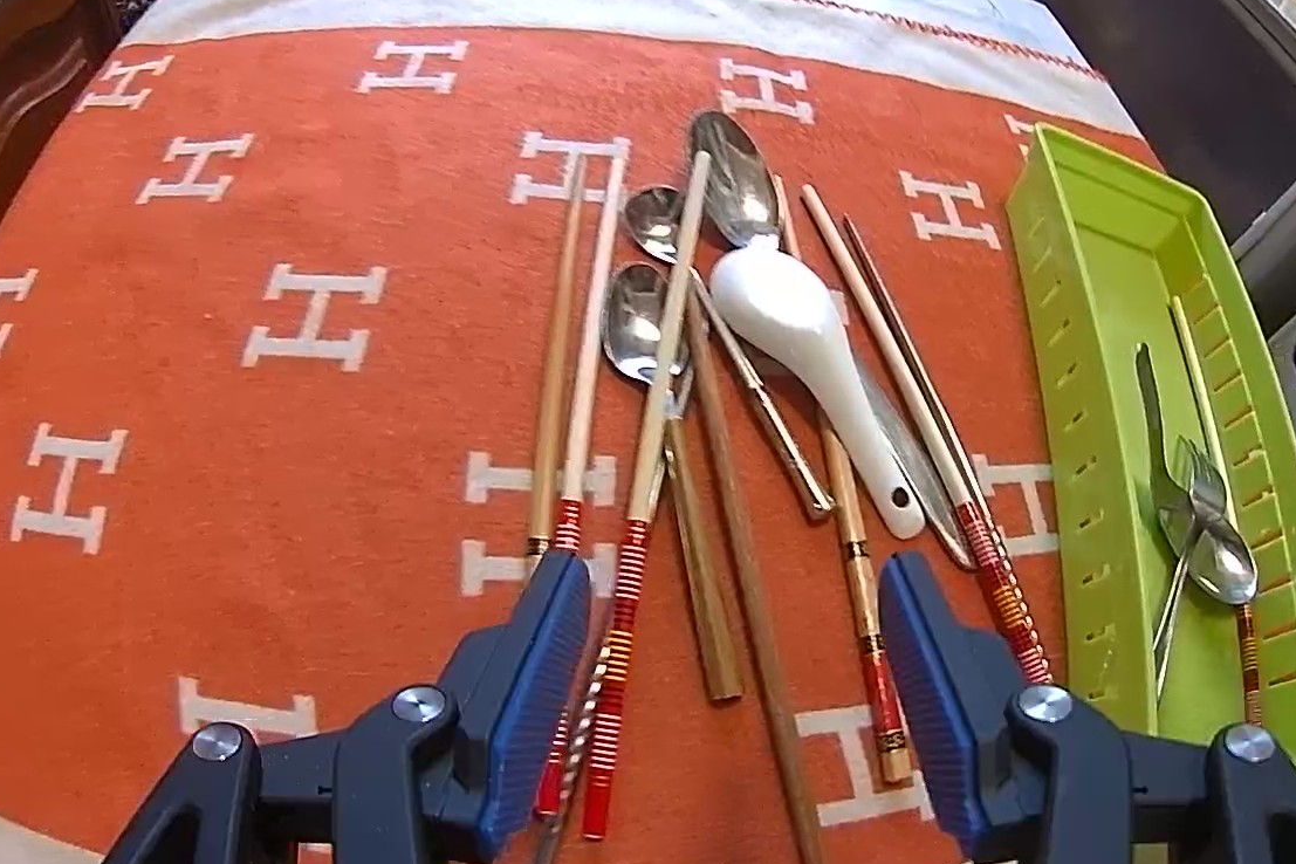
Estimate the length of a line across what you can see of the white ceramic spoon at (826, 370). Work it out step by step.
Actual span ≈ 9.9 cm
Endpoints: (730, 251), (900, 461)
Apparent span = √((900 − 730)² + (461 − 251)²) = 270 px
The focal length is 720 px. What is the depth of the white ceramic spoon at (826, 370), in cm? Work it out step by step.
Distance from the camera = focal length × actual span / apparent span = 720 × 9.9 / 270 = 26.4 cm
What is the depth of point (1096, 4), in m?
0.839
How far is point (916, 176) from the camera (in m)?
0.339
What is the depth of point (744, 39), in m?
0.370
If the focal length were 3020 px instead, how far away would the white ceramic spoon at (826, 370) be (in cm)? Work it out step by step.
Distance from the camera = focal length × actual span / apparent span = 3020 × 9.9 / 270 = 110.7 cm
